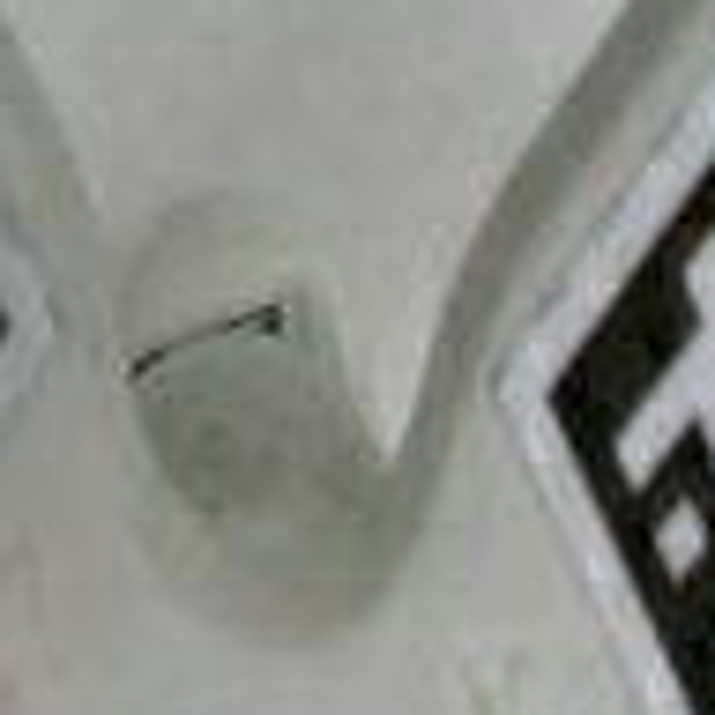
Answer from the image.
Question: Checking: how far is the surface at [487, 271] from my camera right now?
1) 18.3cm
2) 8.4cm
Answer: 2)

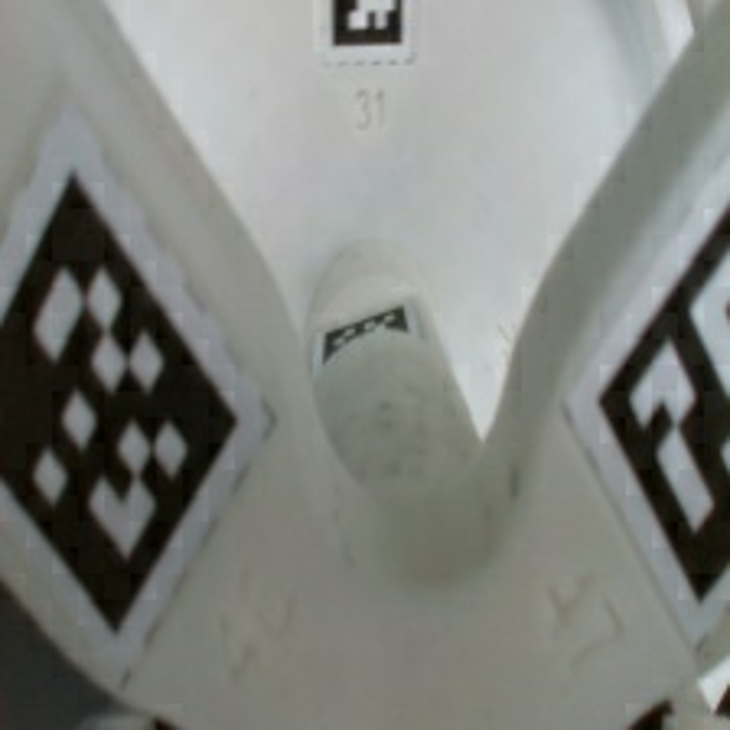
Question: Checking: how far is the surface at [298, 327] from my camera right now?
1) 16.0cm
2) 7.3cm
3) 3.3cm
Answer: 1)

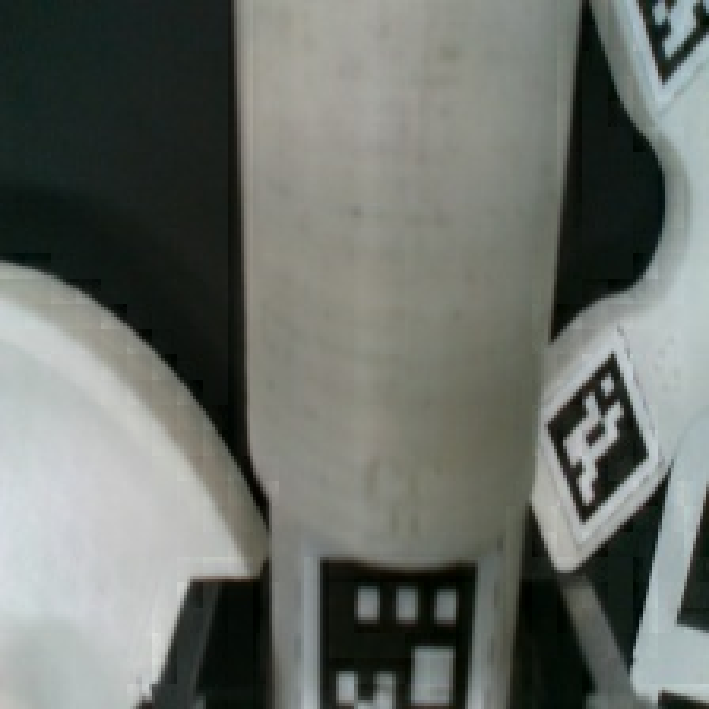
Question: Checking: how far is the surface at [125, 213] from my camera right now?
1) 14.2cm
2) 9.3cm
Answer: 1)

